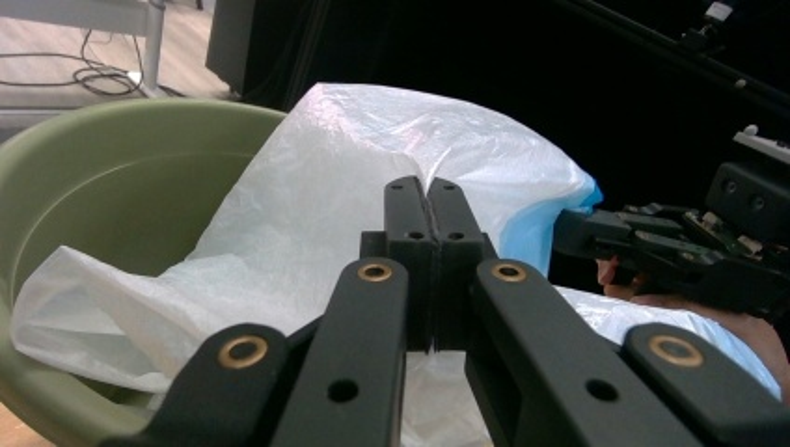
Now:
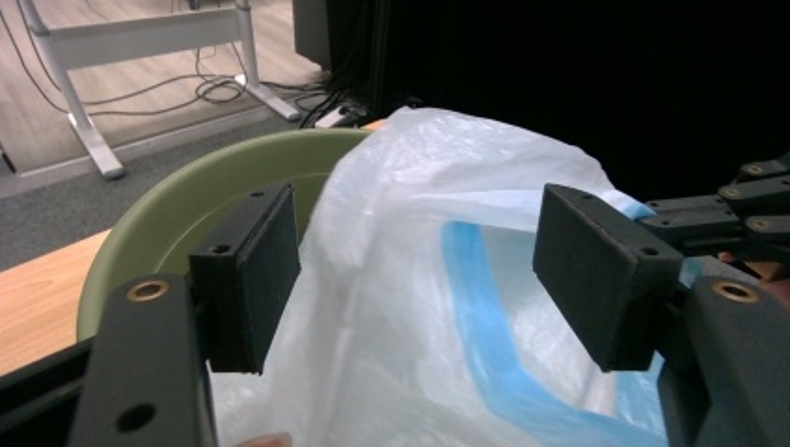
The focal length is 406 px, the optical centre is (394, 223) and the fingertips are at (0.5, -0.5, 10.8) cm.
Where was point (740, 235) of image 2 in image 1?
[630, 242]
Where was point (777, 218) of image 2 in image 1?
[653, 235]
